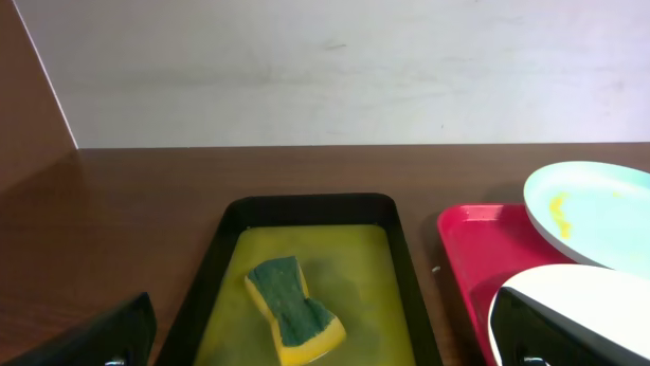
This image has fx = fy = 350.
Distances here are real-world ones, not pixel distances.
Prompt: Pixel (566, 305) to pixel (485, 347), how far?
Response: They're about 99 millimetres apart.

Prompt: How far is pixel (383, 198) beyond pixel (566, 305) as seen from the camera?
Response: Just about 100 millimetres.

Prompt: Find out if pixel (290, 298) is farther than 550 millimetres from the camera
Answer yes or no.
Response: No.

Prompt: Quick one: depth of pixel (485, 347)?
Response: Looks like 250 millimetres.

